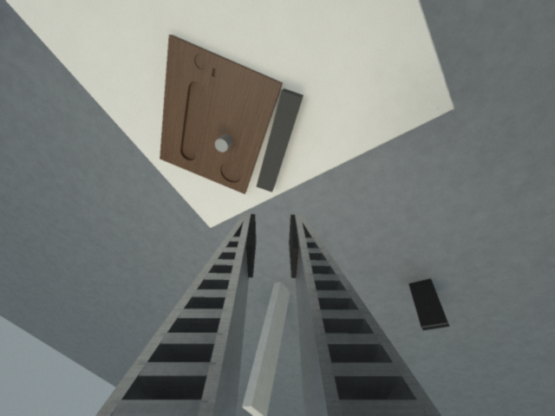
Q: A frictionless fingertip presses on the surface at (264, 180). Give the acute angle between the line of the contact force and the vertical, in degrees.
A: approximately 0 deg
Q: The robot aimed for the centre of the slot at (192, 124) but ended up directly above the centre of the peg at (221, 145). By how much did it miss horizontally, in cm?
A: approximately 6.5 centimeters
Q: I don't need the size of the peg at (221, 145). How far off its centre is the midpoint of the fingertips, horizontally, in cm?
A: approximately 17.4 centimeters
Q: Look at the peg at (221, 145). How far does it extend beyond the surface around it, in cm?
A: approximately 2.7 centimeters
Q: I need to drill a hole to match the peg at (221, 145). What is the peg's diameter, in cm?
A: approximately 2.2 centimeters
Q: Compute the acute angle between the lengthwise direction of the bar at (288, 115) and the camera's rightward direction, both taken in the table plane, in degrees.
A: approximately 74 deg
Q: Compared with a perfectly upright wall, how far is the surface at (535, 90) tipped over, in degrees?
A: approximately 90 deg
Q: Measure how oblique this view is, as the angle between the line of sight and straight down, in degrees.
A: approximately 35 deg
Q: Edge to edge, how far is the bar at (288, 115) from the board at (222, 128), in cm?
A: approximately 0.5 centimeters
